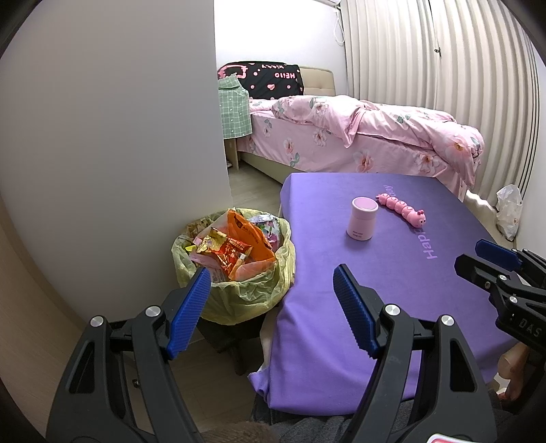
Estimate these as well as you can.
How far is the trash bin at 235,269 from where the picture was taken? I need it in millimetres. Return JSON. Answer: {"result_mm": 334}
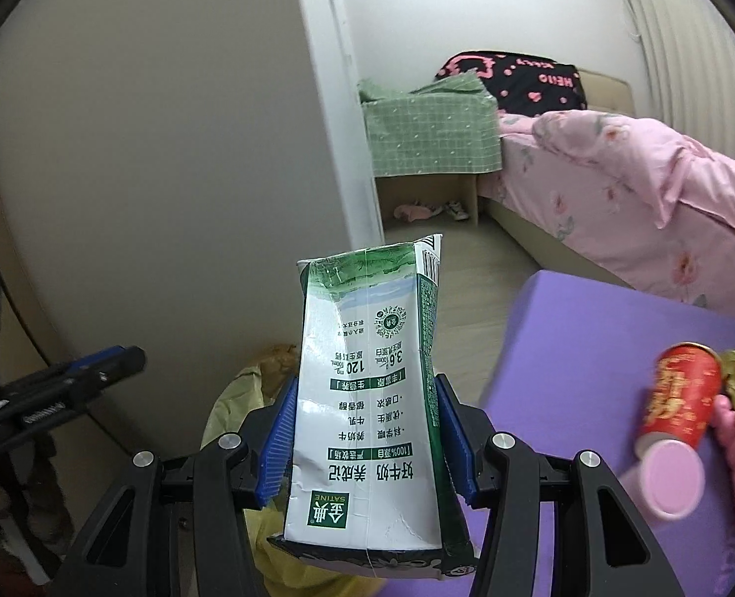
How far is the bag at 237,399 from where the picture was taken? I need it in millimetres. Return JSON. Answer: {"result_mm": 256}
